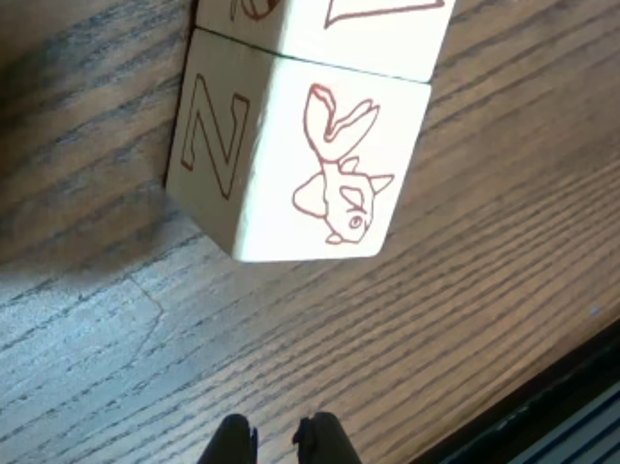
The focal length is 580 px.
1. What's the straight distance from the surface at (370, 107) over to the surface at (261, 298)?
Approximately 5.9 cm
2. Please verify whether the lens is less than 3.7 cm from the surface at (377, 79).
No
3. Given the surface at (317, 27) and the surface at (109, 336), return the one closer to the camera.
The surface at (317, 27)
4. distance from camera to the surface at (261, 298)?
Approximately 13.2 cm
